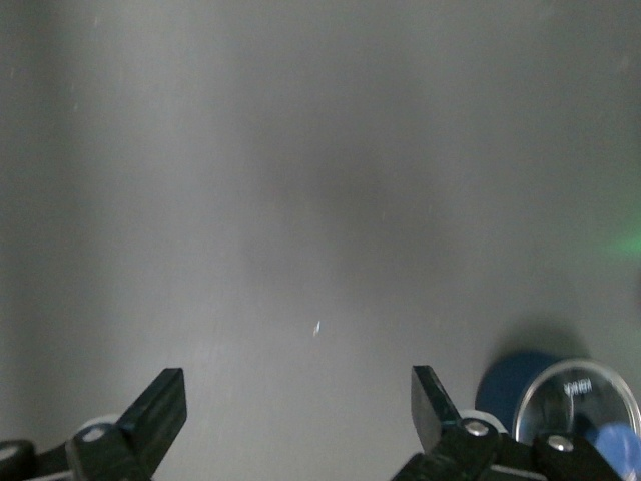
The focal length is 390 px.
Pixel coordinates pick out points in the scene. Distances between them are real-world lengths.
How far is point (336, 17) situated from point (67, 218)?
410 millimetres

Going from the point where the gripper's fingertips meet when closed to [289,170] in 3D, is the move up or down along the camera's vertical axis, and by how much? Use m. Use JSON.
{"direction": "up", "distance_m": 0.153}

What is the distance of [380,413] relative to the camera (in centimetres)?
48.4

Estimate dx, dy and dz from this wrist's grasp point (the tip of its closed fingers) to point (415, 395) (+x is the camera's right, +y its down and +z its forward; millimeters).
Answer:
(44, -7, -22)

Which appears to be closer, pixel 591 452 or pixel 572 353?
pixel 591 452

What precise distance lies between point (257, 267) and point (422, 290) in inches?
8.37

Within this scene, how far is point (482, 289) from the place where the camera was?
52.1 cm

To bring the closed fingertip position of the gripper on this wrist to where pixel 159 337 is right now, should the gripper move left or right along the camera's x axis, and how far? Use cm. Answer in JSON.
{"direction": "left", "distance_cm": 17.6}

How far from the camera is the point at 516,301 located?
529 millimetres

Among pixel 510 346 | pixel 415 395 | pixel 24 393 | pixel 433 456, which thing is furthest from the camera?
pixel 510 346

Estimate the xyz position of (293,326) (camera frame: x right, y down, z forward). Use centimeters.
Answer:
(-3.6, 9.9, 46.9)

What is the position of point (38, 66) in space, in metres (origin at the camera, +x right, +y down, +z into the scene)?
(-0.319, -0.199, 0.431)

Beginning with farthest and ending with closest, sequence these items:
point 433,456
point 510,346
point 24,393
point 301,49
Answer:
point 510,346 > point 301,49 > point 24,393 > point 433,456

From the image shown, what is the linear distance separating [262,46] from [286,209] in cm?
20.7

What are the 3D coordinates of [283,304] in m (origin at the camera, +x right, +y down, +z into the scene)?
(-0.048, 0.072, 0.468)

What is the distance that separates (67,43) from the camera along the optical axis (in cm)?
43.8

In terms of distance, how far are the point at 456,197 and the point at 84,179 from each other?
1.496 feet

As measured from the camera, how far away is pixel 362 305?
48.7 cm

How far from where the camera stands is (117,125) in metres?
0.44

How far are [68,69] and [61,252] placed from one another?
20.7 centimetres

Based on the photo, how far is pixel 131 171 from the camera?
0.44m

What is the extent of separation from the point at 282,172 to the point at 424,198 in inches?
7.40

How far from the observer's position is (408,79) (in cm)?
51.8

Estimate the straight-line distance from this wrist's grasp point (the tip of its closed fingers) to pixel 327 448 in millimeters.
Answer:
356

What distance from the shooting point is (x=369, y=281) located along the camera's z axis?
0.49 meters

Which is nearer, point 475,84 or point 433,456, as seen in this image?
point 433,456

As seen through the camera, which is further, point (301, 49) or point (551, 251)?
point (551, 251)
